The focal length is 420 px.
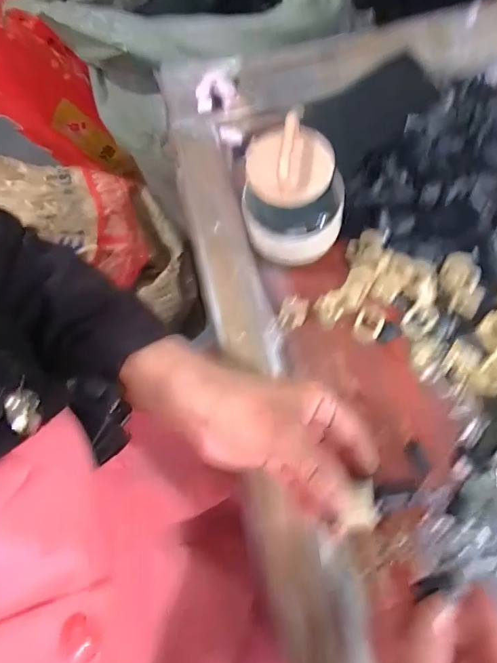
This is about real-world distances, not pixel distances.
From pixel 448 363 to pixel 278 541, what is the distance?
0.180 m

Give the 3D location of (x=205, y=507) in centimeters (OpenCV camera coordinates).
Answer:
(-3.0, 13.8, 38.1)

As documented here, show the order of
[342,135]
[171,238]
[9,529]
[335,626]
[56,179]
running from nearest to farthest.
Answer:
[9,529] → [335,626] → [342,135] → [56,179] → [171,238]

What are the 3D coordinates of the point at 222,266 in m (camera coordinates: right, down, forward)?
(-0.020, -0.060, 0.372)

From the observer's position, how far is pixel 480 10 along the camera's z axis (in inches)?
14.33

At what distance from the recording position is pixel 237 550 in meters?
0.406

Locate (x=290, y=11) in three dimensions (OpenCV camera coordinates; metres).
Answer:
(0.050, -0.379, 0.448)

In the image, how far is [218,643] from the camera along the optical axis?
374 millimetres

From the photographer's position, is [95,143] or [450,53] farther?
[95,143]

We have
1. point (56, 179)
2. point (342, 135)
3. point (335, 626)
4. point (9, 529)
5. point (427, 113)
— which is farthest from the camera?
point (56, 179)

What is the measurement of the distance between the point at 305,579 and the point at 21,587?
178mm

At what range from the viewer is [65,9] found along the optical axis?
0.477m

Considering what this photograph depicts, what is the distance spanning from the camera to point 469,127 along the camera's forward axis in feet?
1.115

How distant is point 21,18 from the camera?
2.377ft

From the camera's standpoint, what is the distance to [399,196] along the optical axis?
33.9cm

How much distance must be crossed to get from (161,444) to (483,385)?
24.7 centimetres

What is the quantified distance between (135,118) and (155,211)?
0.255m

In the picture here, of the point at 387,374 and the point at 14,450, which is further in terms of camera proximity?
the point at 387,374

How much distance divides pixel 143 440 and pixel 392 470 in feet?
0.597

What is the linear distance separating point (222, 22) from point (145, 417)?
43.6 centimetres

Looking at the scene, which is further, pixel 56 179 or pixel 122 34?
pixel 56 179

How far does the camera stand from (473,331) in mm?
323

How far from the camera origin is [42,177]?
2.543 ft
